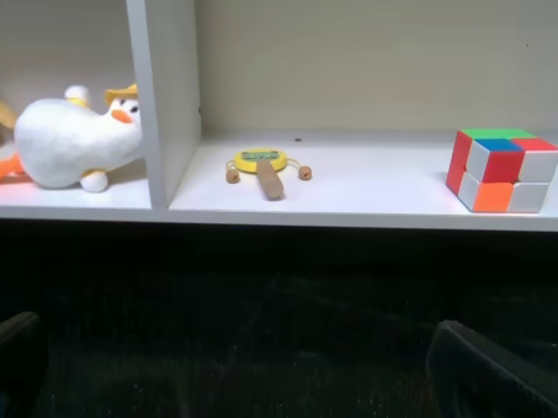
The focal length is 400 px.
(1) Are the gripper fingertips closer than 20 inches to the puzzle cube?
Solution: Yes
